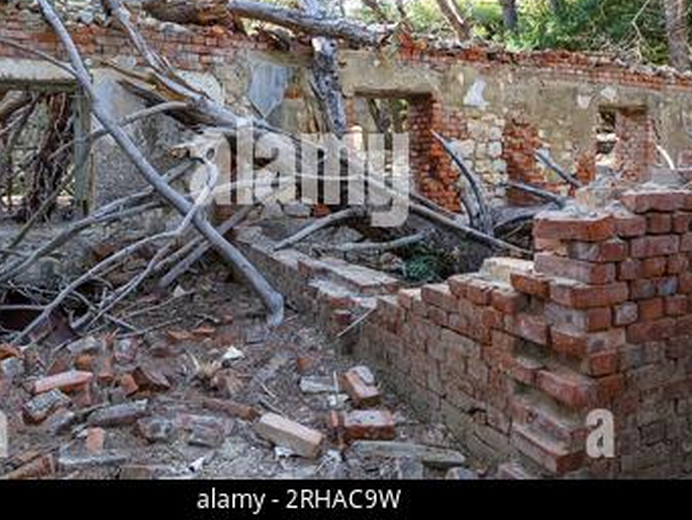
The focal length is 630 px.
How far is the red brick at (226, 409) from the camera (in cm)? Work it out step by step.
Endpoints: (202, 399), (258, 416)
Actual size ≈ 25.7 cm
Size in the image = √((258 − 202)² + (416 − 399)²) = 59 px
Distance = focal length × actual size ÷ size in the image = 630 × 25.7 ÷ 59 = 274.4 cm
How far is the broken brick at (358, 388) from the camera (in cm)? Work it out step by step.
Endpoints: (352, 367), (371, 405)
Actual size ≈ 19.8 cm
Size in the image = √((371 − 352)² + (405 − 367)²) = 42 px
Distance = focal length × actual size ÷ size in the image = 630 × 19.8 ÷ 42 = 297.0 cm
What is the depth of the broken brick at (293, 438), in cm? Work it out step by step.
Endpoints: (255, 421), (321, 448)
Actual size ≈ 28.3 cm
Size in the image = √((321 − 255)² + (448 − 421)²) = 71 px
Distance = focal length × actual size ÷ size in the image = 630 × 28.3 ÷ 71 = 251.1 cm
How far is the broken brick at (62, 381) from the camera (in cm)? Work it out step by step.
Endpoints: (32, 391), (93, 375)
Actual size ≈ 29.0 cm
Size in the image = √((93 − 32)² + (391 − 375)²) = 63 px
Distance = focal length × actual size ÷ size in the image = 630 × 29.0 ÷ 63 = 290.0 cm
